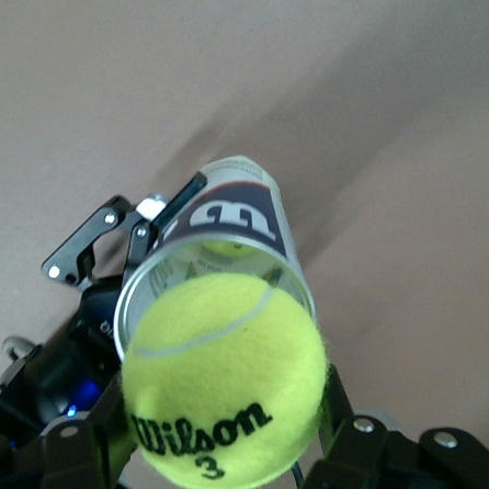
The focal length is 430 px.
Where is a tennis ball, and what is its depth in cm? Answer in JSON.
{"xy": [225, 363], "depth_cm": 11.7}
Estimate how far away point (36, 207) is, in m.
0.357
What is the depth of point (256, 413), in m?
0.114
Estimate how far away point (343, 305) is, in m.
0.390
